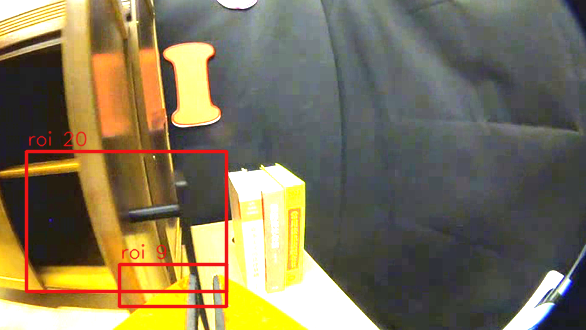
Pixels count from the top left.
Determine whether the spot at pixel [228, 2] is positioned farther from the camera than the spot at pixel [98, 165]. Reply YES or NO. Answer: YES
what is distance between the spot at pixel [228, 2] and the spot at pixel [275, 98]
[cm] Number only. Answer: 47.2
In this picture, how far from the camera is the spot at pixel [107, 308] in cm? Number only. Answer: 43.0
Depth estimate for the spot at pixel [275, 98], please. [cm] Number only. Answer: 102.5
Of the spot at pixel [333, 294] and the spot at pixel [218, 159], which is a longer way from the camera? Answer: spot at pixel [218, 159]
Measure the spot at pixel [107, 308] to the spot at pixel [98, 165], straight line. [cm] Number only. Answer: 59.3
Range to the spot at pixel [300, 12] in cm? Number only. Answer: 100.2
